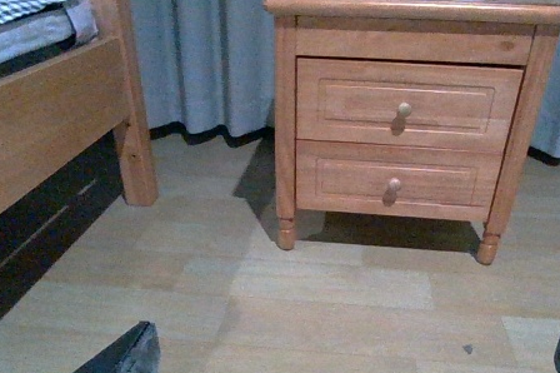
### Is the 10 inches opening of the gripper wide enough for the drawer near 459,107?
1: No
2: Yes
2: Yes

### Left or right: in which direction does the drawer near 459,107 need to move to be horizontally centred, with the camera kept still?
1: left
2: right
1: left

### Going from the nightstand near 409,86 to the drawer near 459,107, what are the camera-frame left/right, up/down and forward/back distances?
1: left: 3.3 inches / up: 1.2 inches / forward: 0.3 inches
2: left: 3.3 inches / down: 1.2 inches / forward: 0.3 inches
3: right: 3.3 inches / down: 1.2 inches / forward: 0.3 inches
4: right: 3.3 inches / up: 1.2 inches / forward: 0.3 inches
3: right: 3.3 inches / down: 1.2 inches / forward: 0.3 inches

